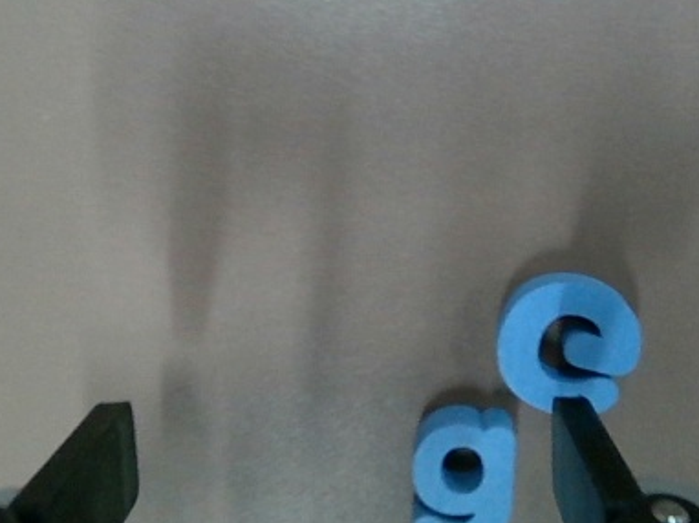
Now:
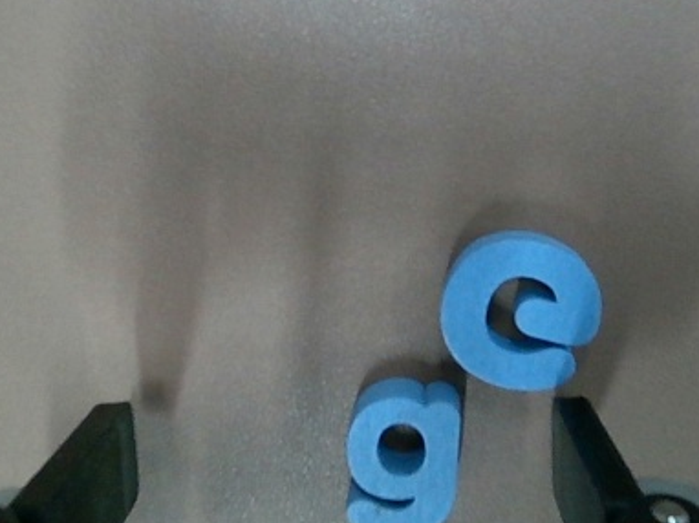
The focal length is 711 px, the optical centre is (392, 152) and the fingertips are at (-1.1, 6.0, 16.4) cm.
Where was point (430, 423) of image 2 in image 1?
[489, 446]
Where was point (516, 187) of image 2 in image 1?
[561, 234]
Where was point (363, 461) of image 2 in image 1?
[428, 481]
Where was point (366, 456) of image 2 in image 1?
[431, 476]
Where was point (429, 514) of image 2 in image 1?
out of view
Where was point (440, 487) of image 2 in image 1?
[497, 503]
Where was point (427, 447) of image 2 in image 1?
[485, 468]
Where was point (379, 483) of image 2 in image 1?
[442, 501]
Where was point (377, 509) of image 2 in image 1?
out of view
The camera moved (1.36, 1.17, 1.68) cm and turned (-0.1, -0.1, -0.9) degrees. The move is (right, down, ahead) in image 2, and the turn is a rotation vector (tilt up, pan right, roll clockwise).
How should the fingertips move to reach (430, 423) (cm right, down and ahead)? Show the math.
Match in image 1: (489, 446)
Lens distortion: small
With the camera's turn undone = (489, 446) rotated by (0.1, 0.1, 0.9) degrees = (486, 446)
Parallax in x = 486 - 430 = 56 px
Pixels from centre = 486 - 392 = 94 px
Depth = (focal length * move right - pixels from centre * move ahead) / parallax = (711 * 1.36 - 94 * 1.68) / 56 = (966.96 - 157.92) / 56 = 809.04 / 56 = 14.4 cm
Right of the camera = (x - centre x) * depth / focal length = (430 - 392) * 14.4 / 711 = 0.8 cm
Down from the camera = (y - centre y) * depth / focal length = (423 - 152) * 14.4 / 711 = 5.5 cm
Offset = (right, down, depth) - fingertips = (0.8, 5.5, 14.4) - (-1.1, 6.0, 16.4) = (1.9, -0.5, -2.0) cm
Would the fingertips close on that exact spot? yes
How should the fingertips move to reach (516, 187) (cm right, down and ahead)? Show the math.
Match in image 1: (561, 234)
Lens distortion: small
With the camera's turn undone = (561, 234) rotated by (0.1, 0.1, 0.9) degrees = (561, 235)
Parallax in y = 235 - 187 = 48 px
Pixels from centre = 235 - 152 = 83 px
Depth = (focal length * move down - pixels from centre * move ahead) / parallax = (711 * 1.17 - 83 * 1.68) / 48 = (831.87 - 139.44) / 48 = 692.43 / 48 = 14.4 cm
Right of the camera = (x - centre x) * depth / focal length = (516 - 392) * 14.4 / 711 = 2.5 cm
Down from the camera = (y - centre y) * depth / focal length = (187 - 152) * 14.4 / 711 = 0.7 cm
Offset = (right, down, depth) - fingertips = (2.5, 0.7, 14.4) - (-1.1, 6.0, 16.4) = (3.6, -5.3, -2.0) cm
Would the fingertips close on that exact spot? no
